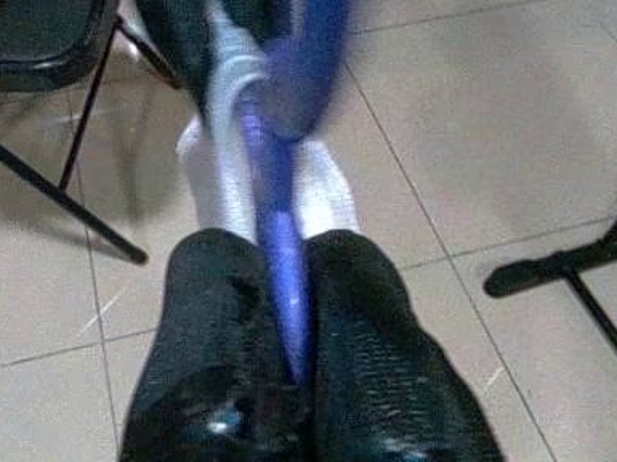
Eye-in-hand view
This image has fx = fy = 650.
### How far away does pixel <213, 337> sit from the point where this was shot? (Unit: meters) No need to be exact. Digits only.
0.07

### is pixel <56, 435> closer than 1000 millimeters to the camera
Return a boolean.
true

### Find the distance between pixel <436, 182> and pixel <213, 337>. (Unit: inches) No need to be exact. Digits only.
41

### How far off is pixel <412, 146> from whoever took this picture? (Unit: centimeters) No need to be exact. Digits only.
113

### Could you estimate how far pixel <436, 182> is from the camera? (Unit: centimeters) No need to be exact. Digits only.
109

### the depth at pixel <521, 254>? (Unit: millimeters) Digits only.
1016

